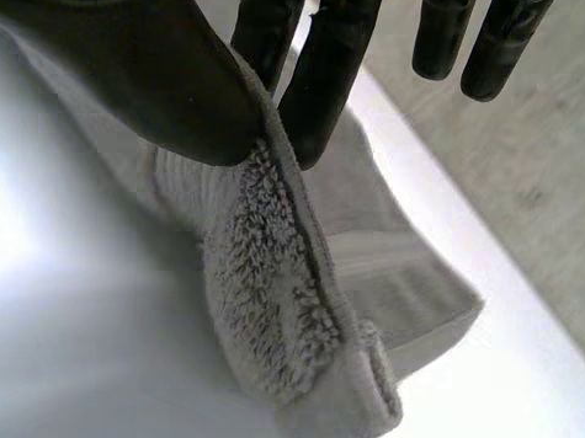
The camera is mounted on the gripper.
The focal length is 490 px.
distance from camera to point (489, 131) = 26.1 in
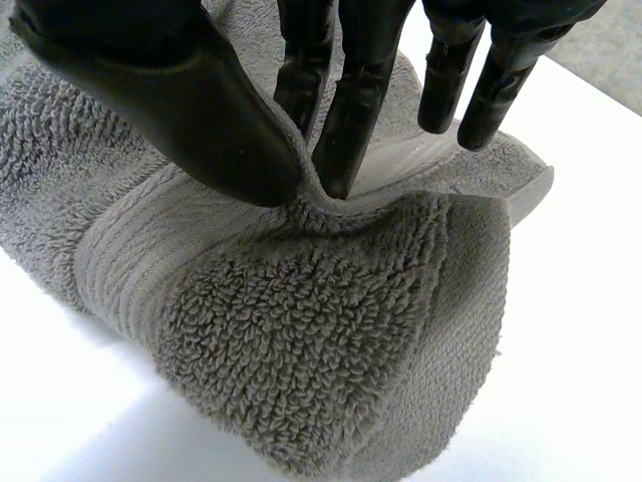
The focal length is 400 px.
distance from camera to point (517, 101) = 19.0 in
